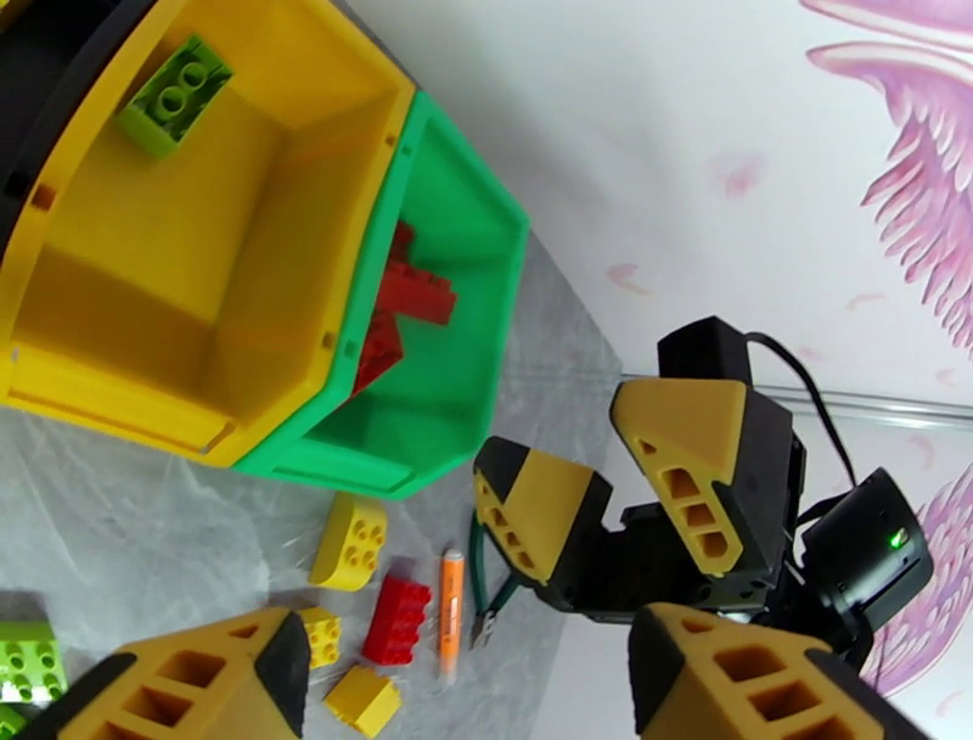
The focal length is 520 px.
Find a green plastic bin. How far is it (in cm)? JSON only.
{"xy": [417, 422], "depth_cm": 29.1}
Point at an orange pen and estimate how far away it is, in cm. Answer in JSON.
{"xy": [450, 589], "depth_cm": 38.6}
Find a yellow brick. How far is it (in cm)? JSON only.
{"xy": [346, 561], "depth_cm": 27.2}
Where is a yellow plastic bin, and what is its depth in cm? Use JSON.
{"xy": [174, 289], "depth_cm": 19.2}
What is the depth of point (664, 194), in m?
0.367
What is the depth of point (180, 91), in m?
0.155
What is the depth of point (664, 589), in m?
0.181
